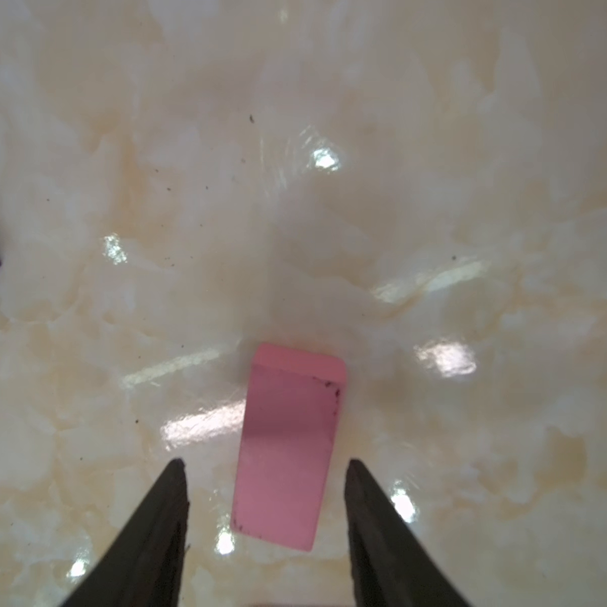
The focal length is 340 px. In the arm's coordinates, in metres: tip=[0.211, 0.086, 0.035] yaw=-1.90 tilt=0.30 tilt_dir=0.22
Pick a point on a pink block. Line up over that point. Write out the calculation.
Pink block: at (289, 447)
Where the gripper would land: (280, 458)
Error right in the image ≈ 0.002 m
Error up in the image ≈ 0.004 m
Image right, in the arm's axes = (cos(yaw), sin(yaw)) = (cos(-1.90), sin(-1.90)) = (-0.323, -0.946)
Image up, in the arm's axes = (-sin(yaw), cos(yaw)) = (0.946, -0.323)
Move = error right × image right + error up × image up = 0.002 × (-0.323, -0.946) + 0.004 × (0.946, -0.323) = (0.003, -0.003) m
Goal = tip + move = (0.211, 0.086) + (0.003, -0.003) = (0.214, 0.083) m
Distance to move = √(0.003² + (-0.003)²) = 0.004 m
Lined up to begin with (within 0.02 m)? 0.004 < 0.02, so yes
